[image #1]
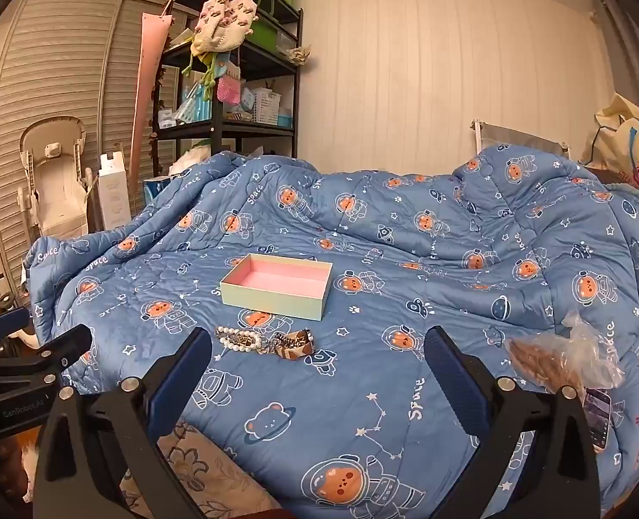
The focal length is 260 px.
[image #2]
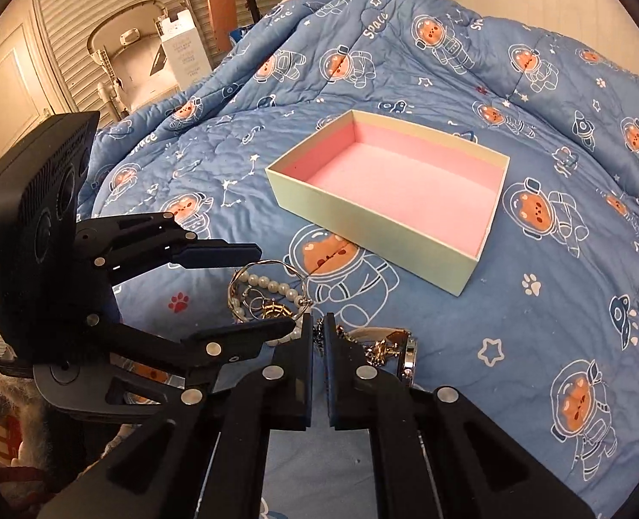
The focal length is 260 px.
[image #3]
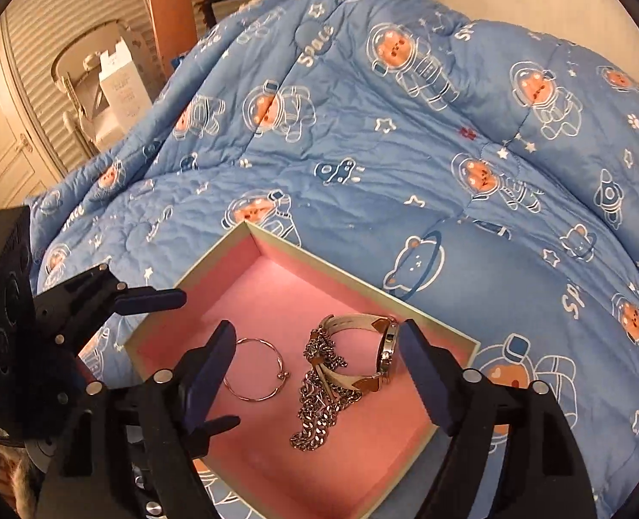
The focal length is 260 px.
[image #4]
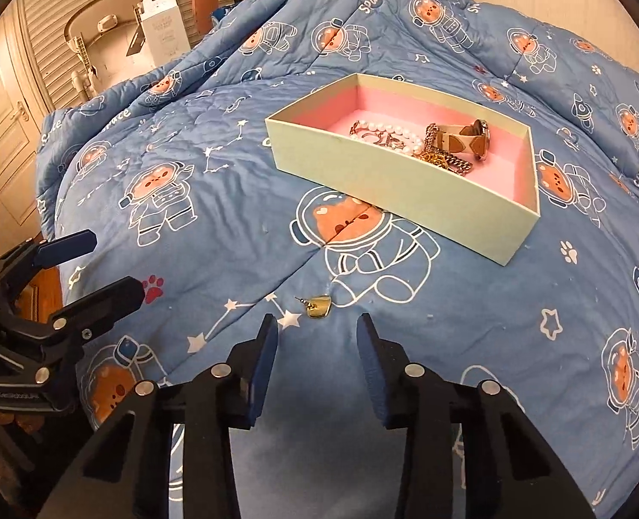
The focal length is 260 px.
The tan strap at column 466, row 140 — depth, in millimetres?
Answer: Approximately 181 millimeters.
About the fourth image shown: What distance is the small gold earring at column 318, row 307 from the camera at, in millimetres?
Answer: Approximately 135 millimeters.
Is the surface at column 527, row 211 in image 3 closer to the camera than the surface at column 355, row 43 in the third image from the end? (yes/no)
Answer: Yes.
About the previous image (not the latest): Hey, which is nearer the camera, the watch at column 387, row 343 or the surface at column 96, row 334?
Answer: The watch at column 387, row 343.
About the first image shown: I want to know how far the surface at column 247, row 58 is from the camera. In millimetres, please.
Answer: Approximately 1102 millimeters.
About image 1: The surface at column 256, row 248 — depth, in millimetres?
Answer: Approximately 745 millimeters.
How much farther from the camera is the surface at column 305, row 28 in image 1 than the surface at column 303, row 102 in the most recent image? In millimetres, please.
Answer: 1080 millimeters.
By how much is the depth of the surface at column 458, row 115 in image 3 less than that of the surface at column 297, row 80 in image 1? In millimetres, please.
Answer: 1171 millimeters.
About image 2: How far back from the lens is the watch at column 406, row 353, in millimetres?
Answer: Approximately 138 millimeters.
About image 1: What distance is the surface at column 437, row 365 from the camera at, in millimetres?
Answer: Approximately 95 millimeters.
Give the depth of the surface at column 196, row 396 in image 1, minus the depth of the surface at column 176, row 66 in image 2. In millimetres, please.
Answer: -251 millimeters.
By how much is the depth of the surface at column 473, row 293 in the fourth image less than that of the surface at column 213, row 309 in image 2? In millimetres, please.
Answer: 70 millimeters.
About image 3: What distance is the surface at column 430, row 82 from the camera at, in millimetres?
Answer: Approximately 247 millimeters.
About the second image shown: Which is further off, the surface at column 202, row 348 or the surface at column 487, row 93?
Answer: The surface at column 487, row 93.
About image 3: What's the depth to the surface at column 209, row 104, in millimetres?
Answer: Approximately 308 millimeters.
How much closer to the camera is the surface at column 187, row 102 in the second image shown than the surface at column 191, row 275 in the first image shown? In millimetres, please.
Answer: 127 millimeters.
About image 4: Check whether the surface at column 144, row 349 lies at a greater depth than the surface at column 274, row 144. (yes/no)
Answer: No.
